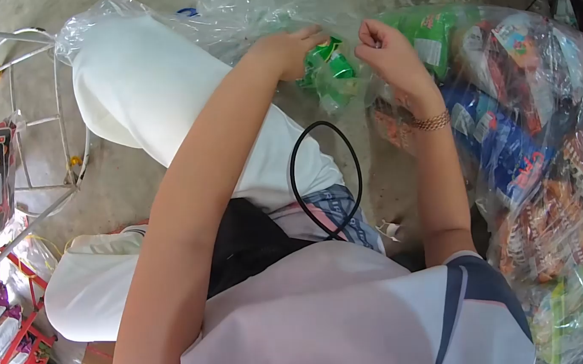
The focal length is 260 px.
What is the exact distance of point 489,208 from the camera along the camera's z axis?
1.196 ft

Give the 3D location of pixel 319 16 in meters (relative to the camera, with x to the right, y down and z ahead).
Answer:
(0.054, -0.269, 0.366)

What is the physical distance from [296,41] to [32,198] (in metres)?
1.09

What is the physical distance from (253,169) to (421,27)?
452mm

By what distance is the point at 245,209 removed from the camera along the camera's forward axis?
351 mm

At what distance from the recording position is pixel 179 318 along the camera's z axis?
16.3cm

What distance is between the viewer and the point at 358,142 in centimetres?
79.7

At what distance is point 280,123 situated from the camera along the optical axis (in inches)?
13.76

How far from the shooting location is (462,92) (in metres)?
0.38

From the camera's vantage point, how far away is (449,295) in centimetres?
14.3

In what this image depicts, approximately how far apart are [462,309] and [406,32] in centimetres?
54.7

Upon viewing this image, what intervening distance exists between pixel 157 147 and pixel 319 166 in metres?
0.22

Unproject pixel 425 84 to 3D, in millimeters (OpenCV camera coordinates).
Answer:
(165, -115, 273)

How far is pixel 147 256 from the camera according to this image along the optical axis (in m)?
0.18

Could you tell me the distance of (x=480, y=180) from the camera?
35.5 centimetres

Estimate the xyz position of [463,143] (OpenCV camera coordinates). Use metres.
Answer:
(0.310, -0.066, 0.391)
